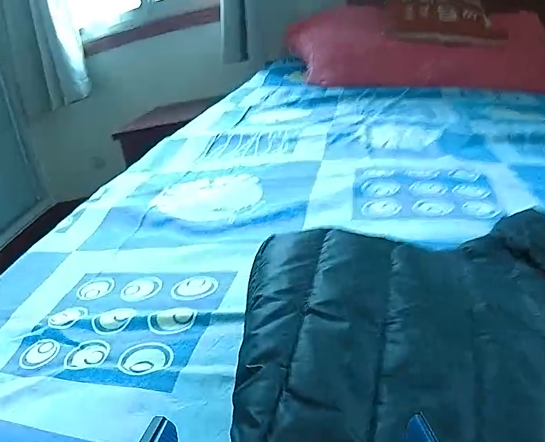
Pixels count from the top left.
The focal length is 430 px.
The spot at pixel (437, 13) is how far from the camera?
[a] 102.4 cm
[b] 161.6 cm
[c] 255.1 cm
a
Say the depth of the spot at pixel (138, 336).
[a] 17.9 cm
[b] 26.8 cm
b
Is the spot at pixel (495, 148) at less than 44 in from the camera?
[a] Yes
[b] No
a
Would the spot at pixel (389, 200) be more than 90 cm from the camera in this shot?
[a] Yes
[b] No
b
